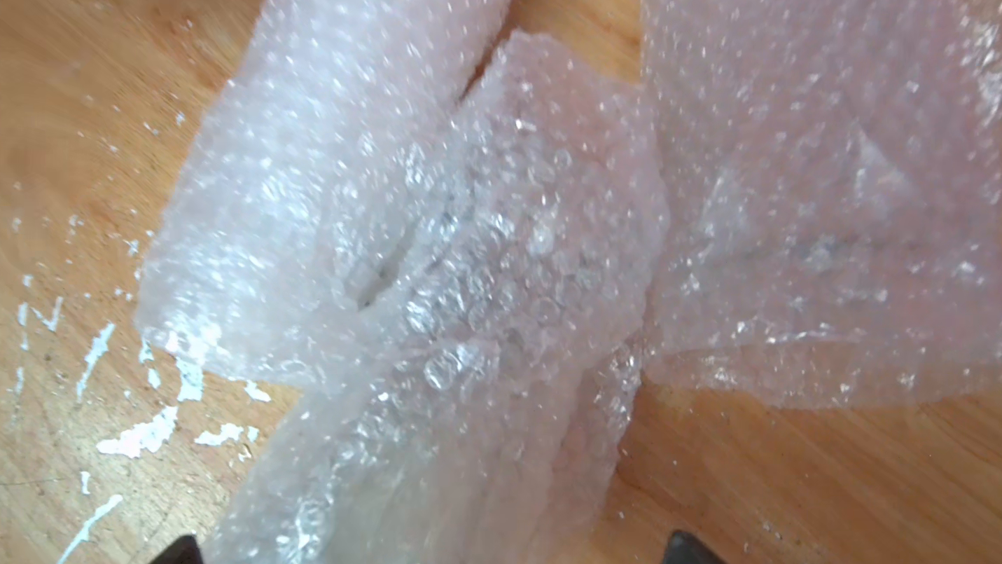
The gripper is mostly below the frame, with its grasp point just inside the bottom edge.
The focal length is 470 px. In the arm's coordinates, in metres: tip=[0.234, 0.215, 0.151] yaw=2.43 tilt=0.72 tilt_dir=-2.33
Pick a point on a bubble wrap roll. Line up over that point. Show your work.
Bubble wrap roll: at (302, 186)
Going straight down, the gripper lands at: (427, 481)
Error right in the picture: about -0.046 m
Error up in the picture: about 0.098 m
Picture right, in the arm's axes = (cos(yaw), sin(yaw)) = (cos(2.43), sin(2.43)) = (-0.757, 0.653)
Picture up, in the arm's axes = (-sin(yaw), cos(yaw)) = (-0.653, -0.757)
Move = error right * picture right + error up * picture up = -0.046 * (-0.757, 0.653) + 0.098 * (-0.653, -0.757) = (-0.029, -0.104) m
Target = tip + move = (0.234, 0.215) + (-0.029, -0.104) = (0.205, 0.111) m
Distance to move = sqrt((-0.029)^2 + (-0.104)^2) = 0.108 m
Lined up already (within 0.02 m)? 0.108 >= 0.02, so no
